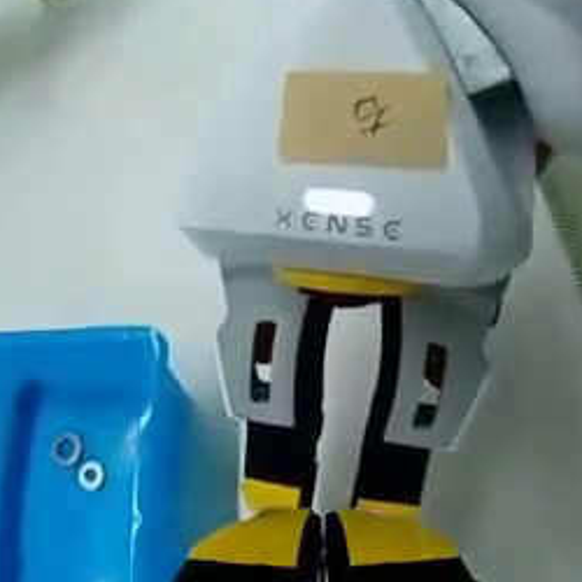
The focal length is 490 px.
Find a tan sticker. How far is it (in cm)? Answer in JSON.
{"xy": [343, 117], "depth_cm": 6.9}
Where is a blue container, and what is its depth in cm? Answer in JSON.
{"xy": [38, 559], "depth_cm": 19.0}
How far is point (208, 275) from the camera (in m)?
0.28
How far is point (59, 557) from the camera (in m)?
0.19
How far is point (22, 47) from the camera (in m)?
0.51
